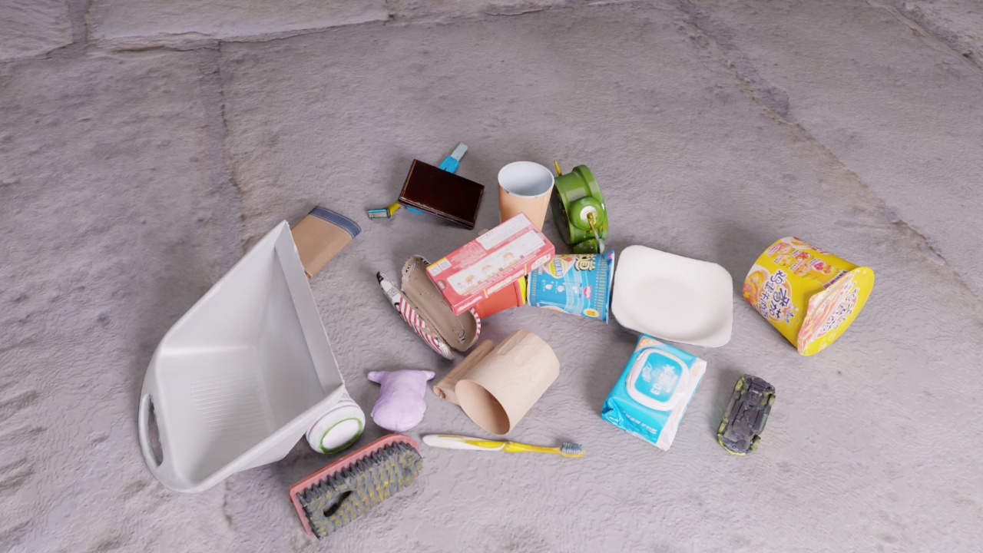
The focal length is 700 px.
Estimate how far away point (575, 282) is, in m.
0.901
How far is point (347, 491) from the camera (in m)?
0.734
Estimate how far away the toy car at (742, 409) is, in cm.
85.4
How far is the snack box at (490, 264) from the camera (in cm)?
90.4
